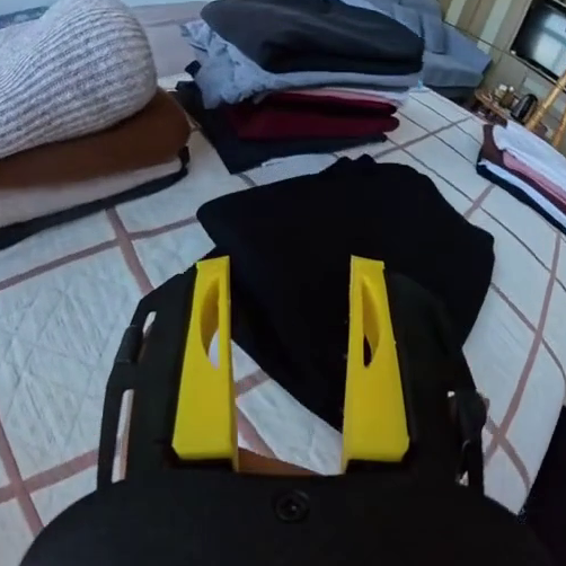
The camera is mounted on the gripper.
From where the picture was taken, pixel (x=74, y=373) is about 23.0 centimetres away.
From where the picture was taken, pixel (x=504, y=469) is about 24.4 centimetres away.
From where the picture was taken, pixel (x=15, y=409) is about 19.7 centimetres away.
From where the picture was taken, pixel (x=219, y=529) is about 4.5 centimetres away.
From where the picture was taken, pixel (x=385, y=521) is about 4.6 centimetres away.
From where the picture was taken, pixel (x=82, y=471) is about 18.9 centimetres away.
